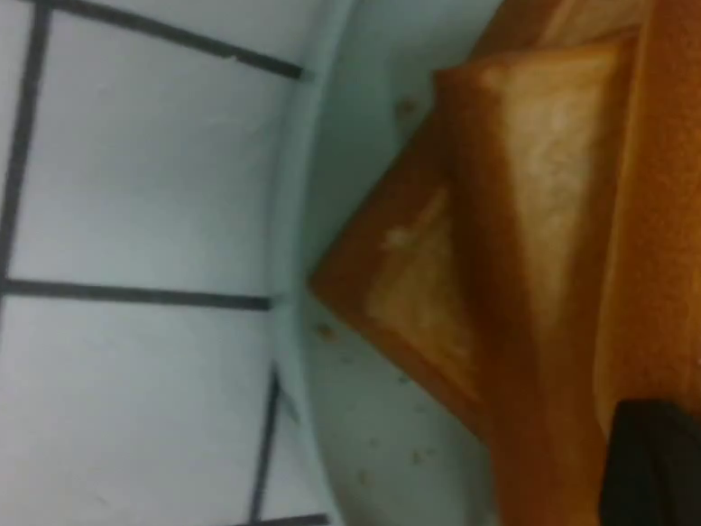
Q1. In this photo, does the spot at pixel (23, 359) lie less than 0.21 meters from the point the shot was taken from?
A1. yes

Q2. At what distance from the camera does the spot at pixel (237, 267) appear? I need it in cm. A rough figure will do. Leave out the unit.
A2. 13

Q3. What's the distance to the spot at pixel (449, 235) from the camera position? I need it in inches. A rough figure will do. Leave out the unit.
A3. 5

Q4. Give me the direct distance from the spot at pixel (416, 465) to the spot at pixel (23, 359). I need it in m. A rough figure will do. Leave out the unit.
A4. 0.08

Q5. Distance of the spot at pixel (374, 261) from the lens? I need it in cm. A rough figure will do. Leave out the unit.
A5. 13

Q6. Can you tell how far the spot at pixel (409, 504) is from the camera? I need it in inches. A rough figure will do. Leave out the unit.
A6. 6

